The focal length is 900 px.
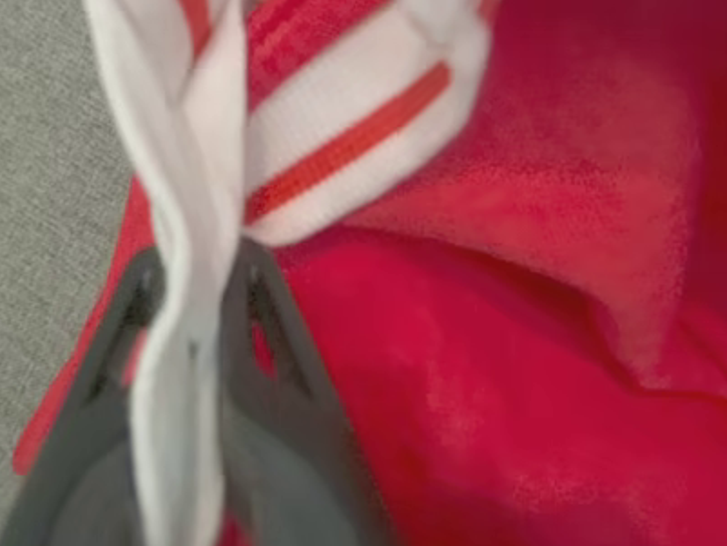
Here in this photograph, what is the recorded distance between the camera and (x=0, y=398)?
0.587ft

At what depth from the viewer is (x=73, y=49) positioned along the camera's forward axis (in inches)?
7.53

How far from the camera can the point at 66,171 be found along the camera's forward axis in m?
0.187

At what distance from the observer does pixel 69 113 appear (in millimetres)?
189
